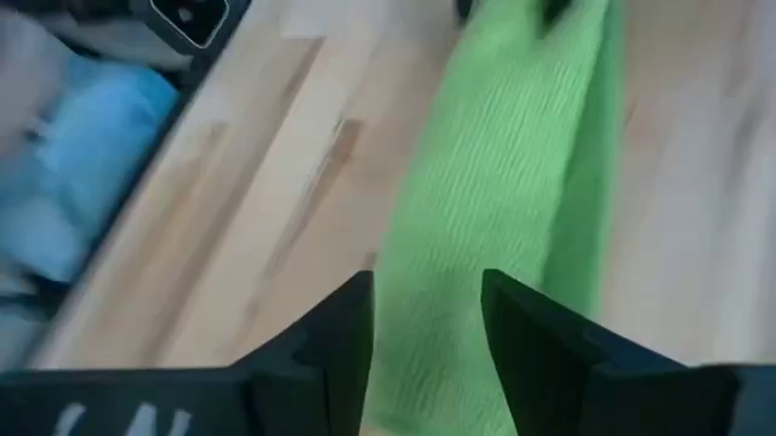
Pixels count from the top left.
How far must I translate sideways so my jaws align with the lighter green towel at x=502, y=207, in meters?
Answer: Approximately 0.024 m right.
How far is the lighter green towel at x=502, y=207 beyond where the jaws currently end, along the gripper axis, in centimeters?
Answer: 2.5 cm.
